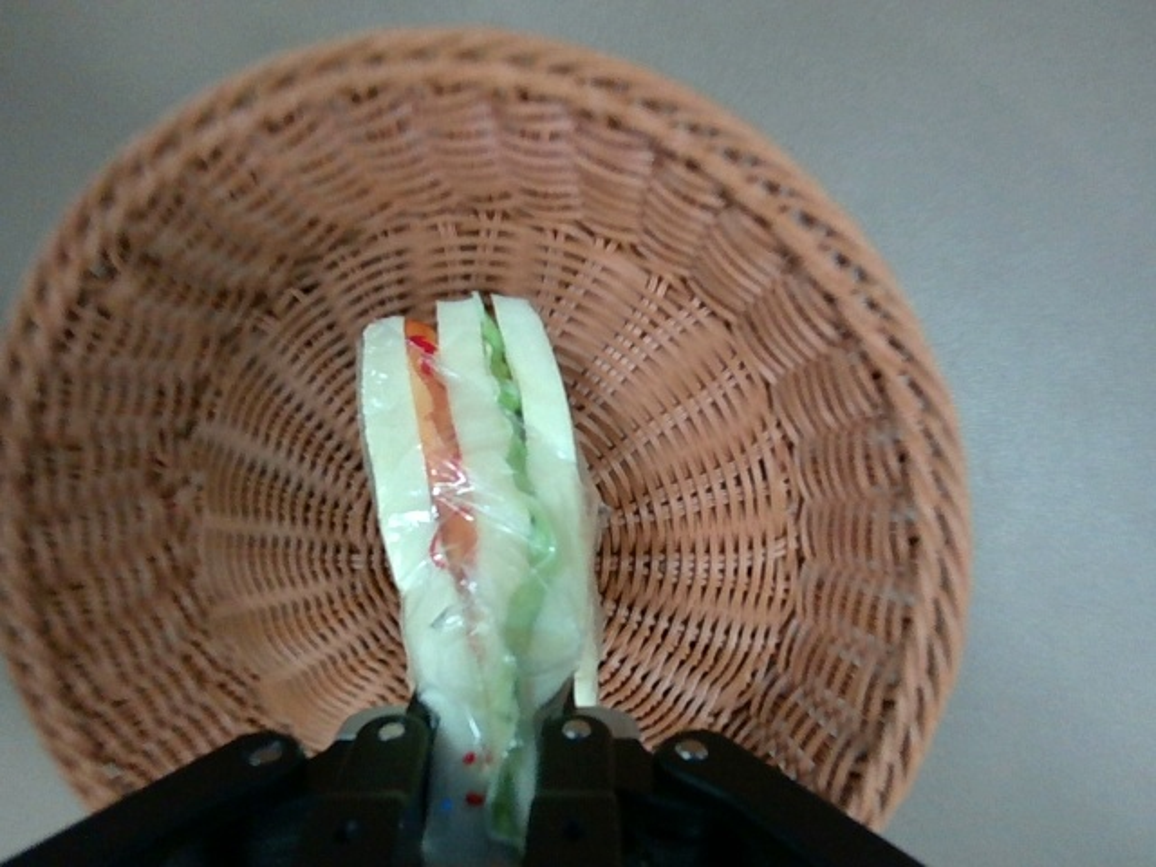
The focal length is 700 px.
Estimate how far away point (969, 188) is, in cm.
21.9
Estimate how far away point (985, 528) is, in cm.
23.6
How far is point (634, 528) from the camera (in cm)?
23.6
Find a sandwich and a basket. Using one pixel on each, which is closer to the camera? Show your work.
Sandwich: at (483, 501), depth ≈ 14.1 cm
Basket: at (199, 596), depth ≈ 25.8 cm
Comparison: 14.1 < 25.8
Closer: sandwich
